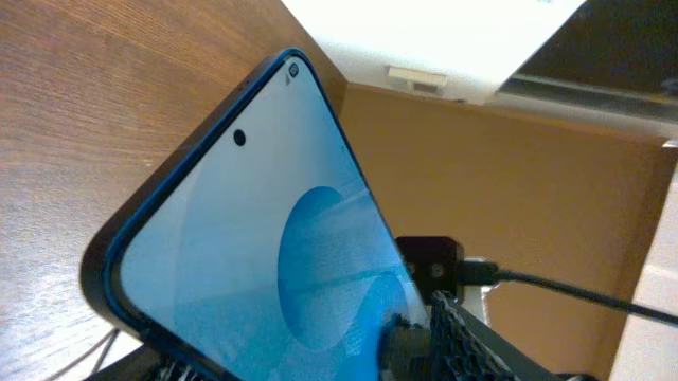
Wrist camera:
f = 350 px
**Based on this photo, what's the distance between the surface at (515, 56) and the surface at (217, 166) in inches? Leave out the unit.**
22.4

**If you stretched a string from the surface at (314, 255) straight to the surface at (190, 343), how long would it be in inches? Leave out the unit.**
1.7

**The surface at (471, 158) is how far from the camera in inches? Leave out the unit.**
34.2

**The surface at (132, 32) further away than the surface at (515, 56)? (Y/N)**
N.

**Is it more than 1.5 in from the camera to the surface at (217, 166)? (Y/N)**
Y.

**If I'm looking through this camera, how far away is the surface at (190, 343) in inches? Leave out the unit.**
2.4

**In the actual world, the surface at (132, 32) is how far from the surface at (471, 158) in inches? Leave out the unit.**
30.5

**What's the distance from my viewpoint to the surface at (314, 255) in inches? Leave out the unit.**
3.8

